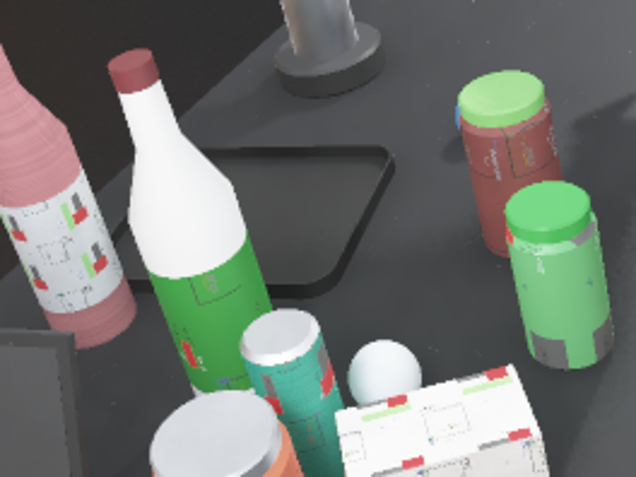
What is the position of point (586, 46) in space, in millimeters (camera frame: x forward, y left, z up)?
(1268, -289, 205)

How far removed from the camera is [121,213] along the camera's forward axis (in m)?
1.218

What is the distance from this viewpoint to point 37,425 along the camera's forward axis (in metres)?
0.778

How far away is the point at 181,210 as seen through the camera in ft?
2.639

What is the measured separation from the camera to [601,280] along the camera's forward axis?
847mm

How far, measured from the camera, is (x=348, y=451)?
761mm

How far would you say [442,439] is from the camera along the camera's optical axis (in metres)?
0.750

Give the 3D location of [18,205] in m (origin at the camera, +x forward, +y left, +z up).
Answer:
(0.963, 0.241, 0.027)

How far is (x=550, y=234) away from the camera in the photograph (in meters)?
0.810

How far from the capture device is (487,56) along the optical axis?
1.303m

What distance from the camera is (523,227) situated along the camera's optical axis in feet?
2.678

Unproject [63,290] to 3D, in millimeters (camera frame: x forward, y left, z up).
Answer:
(1011, 213, -43)
